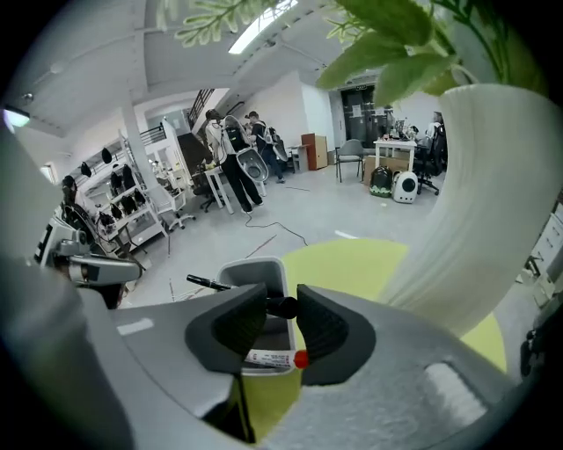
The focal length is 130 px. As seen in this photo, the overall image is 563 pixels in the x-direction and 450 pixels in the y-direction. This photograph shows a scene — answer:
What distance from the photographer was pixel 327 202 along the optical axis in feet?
5.956

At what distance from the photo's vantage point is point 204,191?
241.7 cm

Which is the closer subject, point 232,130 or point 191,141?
point 232,130

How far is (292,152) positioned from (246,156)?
211.1cm

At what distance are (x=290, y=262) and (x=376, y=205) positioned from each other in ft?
5.776

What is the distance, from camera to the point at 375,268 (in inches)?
8.27

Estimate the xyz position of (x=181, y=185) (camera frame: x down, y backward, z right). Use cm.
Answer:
(-132.8, -396.8, -353.0)

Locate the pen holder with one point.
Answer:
[254, 280]

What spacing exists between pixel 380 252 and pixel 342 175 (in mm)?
2925

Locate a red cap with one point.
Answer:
(301, 359)

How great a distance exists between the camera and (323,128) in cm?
331.9

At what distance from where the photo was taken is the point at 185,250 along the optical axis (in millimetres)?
1495

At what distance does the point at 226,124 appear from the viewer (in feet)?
4.398

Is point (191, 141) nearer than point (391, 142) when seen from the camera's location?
No

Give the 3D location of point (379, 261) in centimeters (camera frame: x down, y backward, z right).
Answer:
(7.6, -22.0, 19.0)

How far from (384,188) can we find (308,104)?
9.553 feet

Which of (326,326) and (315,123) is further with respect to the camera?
(315,123)

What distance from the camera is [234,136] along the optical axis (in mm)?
1445

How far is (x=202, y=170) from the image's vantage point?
2.663m
